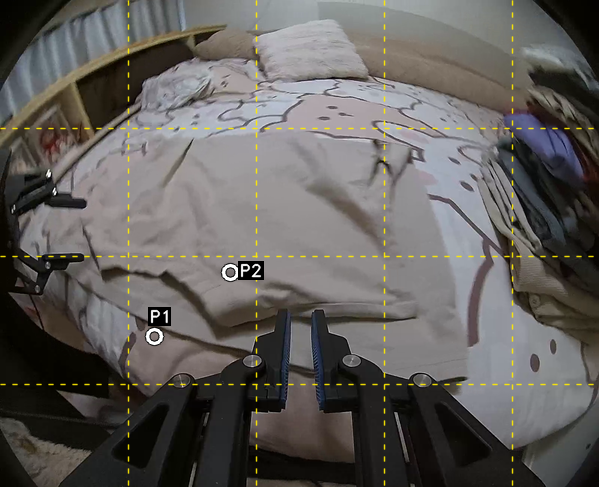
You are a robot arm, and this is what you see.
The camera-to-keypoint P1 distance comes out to 16.6 cm.
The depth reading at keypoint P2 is 19.2 cm.
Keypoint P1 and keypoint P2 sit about 9.3 cm from each other.
